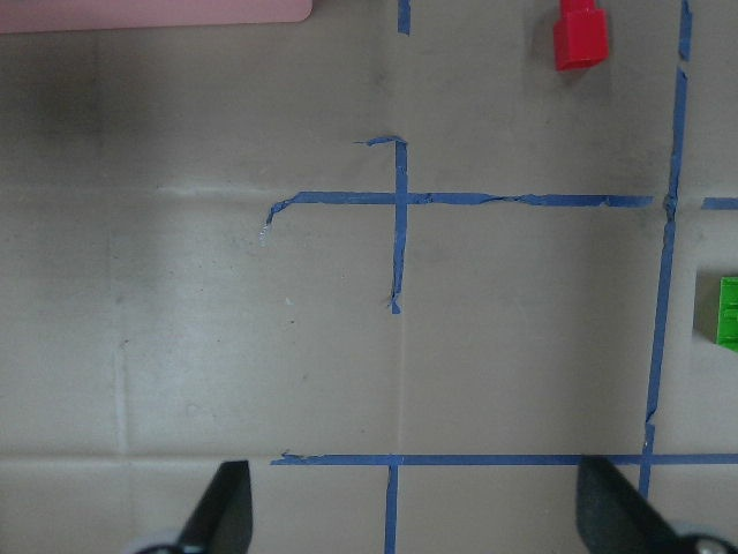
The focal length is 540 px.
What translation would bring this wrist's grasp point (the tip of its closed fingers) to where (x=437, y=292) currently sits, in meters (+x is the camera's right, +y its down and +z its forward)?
(0.047, -0.044, 0.315)

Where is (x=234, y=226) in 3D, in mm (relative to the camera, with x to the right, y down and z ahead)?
(-118, -43, 462)

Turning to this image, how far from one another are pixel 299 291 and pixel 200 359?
10.8cm

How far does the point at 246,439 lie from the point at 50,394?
0.179 metres

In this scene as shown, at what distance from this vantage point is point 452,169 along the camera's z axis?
45.9cm

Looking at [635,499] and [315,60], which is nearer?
[635,499]

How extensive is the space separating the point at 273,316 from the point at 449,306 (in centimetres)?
15.6

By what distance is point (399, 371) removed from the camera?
485 millimetres

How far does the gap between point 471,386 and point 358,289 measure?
0.448ft

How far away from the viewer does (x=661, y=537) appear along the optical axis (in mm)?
108

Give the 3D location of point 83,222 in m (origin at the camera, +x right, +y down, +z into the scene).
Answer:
(-0.246, -0.047, 0.457)

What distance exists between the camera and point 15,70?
437mm

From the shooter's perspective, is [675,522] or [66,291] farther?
[675,522]

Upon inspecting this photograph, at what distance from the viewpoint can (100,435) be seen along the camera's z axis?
486 mm

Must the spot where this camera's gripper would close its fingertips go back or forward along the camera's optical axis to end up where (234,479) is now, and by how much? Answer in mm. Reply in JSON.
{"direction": "back", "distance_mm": 27}

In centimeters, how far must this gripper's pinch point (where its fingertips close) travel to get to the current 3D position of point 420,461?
35.8

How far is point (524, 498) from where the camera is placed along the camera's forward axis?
0.507 m

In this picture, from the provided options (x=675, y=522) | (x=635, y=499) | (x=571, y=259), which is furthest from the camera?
(x=675, y=522)

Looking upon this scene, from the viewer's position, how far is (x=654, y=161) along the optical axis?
1.517 feet

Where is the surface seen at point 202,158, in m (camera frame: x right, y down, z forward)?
(-0.142, -0.100, 0.452)

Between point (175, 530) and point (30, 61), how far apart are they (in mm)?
430

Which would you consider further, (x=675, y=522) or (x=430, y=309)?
(x=675, y=522)

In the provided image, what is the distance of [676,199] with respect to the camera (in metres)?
0.468

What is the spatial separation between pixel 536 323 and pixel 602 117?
7.33 inches

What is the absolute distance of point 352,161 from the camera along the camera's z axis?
45.6 cm

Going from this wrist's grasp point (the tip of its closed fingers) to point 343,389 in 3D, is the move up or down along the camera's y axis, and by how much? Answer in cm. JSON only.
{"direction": "down", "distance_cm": 4.4}

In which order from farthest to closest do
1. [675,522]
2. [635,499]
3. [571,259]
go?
1. [675,522]
2. [571,259]
3. [635,499]
